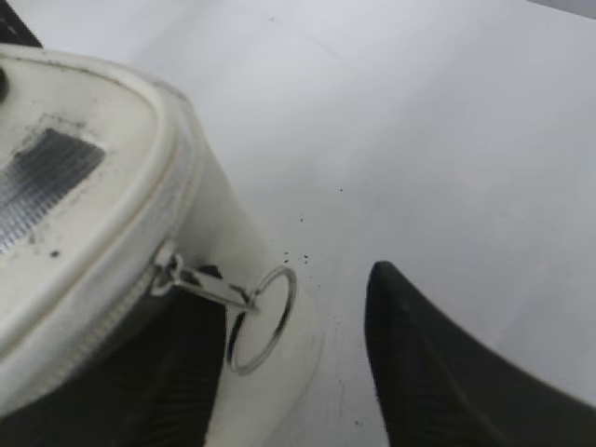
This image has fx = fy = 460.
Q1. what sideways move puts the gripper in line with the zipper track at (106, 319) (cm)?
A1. left: 3.4 centimetres

